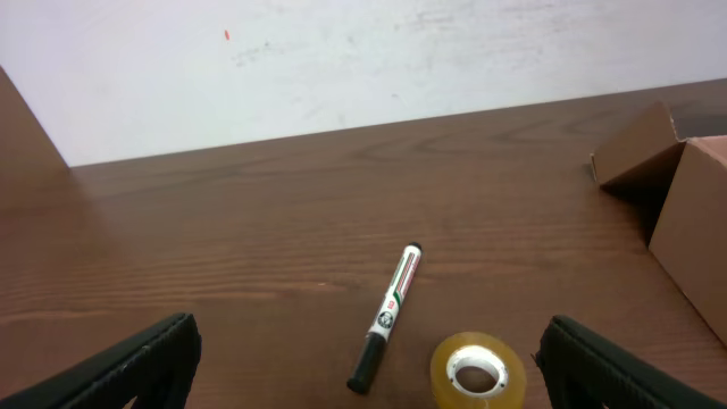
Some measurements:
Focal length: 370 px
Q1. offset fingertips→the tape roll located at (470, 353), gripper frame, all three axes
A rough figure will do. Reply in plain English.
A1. The hand-frame displacement from the fingertips to the tape roll located at (470, 353) is 7 cm right, 11 cm down and 10 cm forward.

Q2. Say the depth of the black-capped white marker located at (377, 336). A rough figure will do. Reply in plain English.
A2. The black-capped white marker located at (377, 336) is at a depth of 26 cm.

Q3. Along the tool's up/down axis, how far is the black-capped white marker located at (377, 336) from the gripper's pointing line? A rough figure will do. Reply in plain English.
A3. The vertical component of the black-capped white marker located at (377, 336)'s offset from the gripper axis, in the wrist image, is 12 cm down.

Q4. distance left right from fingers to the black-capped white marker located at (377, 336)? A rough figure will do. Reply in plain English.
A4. Laterally, the black-capped white marker located at (377, 336) lies away from the gripper tips by 1 cm right.

